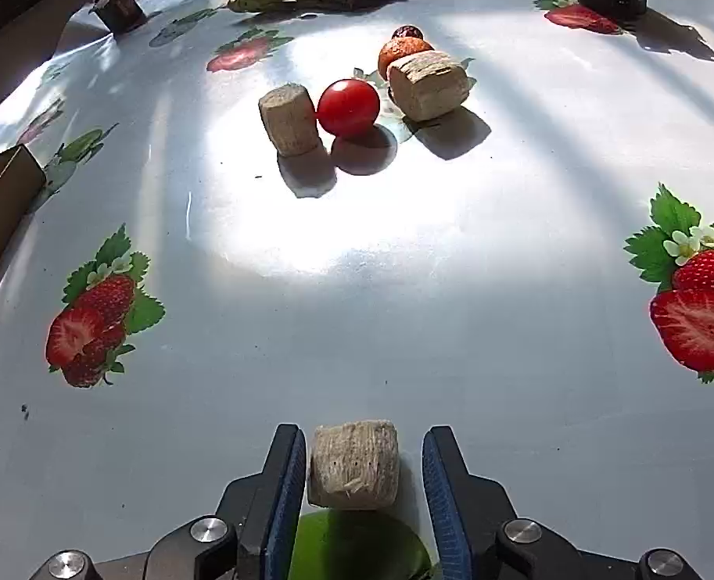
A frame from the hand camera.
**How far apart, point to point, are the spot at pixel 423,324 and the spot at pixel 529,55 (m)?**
around 0.199 m

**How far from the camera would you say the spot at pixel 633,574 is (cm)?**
around 6.7 cm

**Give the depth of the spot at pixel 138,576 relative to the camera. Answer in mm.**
around 66 mm

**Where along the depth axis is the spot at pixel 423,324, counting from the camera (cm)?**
around 16.2 cm

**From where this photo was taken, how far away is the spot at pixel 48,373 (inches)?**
around 7.6 in

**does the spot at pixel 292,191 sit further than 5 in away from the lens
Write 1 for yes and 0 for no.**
1

